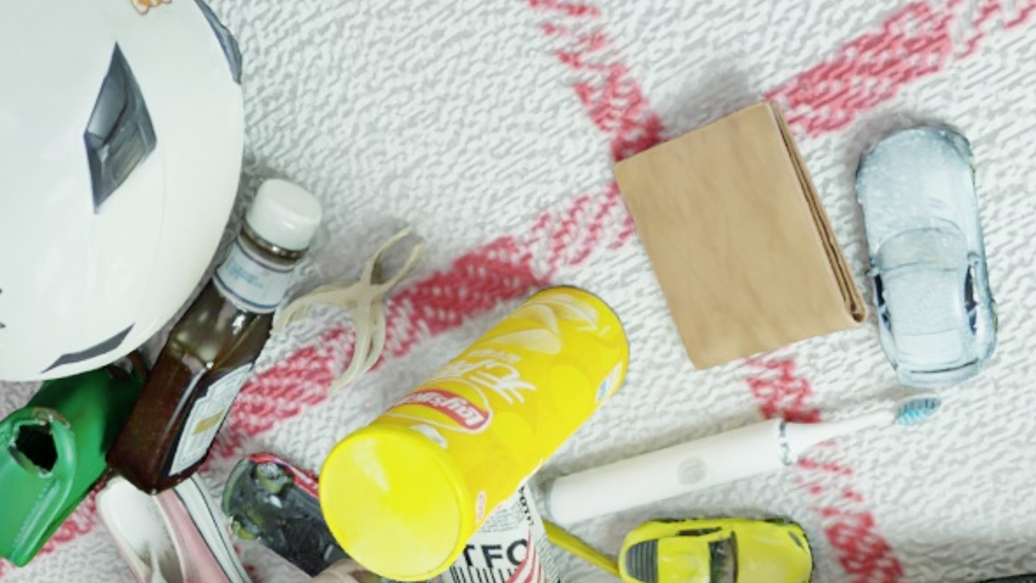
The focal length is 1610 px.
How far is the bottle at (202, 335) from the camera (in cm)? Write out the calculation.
Opposite edges: (298, 186), (137, 488)
Physical size across the view ~ 19.1 cm
Apparent size = sqrt((298 - 137)**2 + (488 - 186)**2) = 342 px
Distance from the camera = focal length * physical size / apparent size = 1610 * 19.1 / 342 = 89.9 cm
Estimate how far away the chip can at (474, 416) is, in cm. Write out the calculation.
Opposite edges: (600, 296), (345, 551)
Physical size across the view ~ 17.2 cm
Apparent size = sqrt((600 - 345)**2 + (551 - 296)**2) = 361 px
Distance from the camera = focal length * physical size / apparent size = 1610 * 17.2 / 361 = 76.7 cm
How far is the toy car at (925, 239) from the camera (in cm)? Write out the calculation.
Opposite edges: (906, 127), (943, 388)
Physical size across the view ~ 12.2 cm
Apparent size = sqrt((943 - 906)**2 + (388 - 127)**2) = 264 px
Distance from the camera = focal length * physical size / apparent size = 1610 * 12.2 / 264 = 74.4 cm
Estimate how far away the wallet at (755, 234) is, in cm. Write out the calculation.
Opposite edges: (692, 129), (784, 346)
Physical size across the view ~ 11.4 cm
Apparent size = sqrt((784 - 692)**2 + (346 - 129)**2) = 236 px
Distance from the camera = focal length * physical size / apparent size = 1610 * 11.4 / 236 = 77.8 cm
